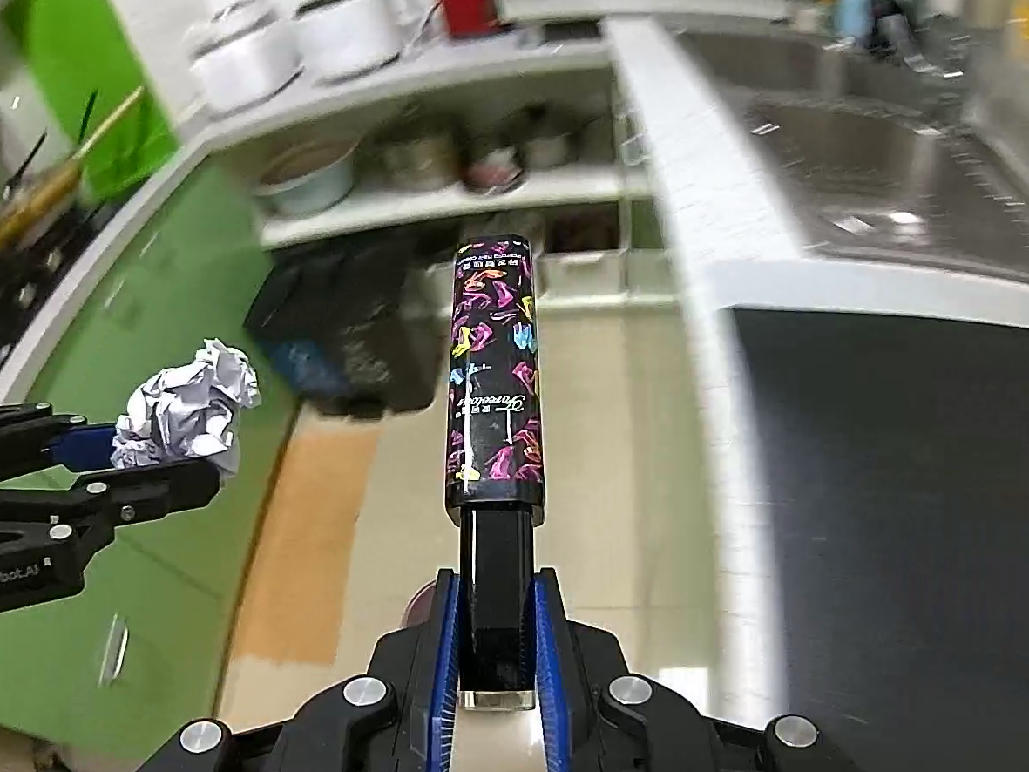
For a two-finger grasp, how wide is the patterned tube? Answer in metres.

0.021

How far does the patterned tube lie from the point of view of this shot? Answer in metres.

0.128

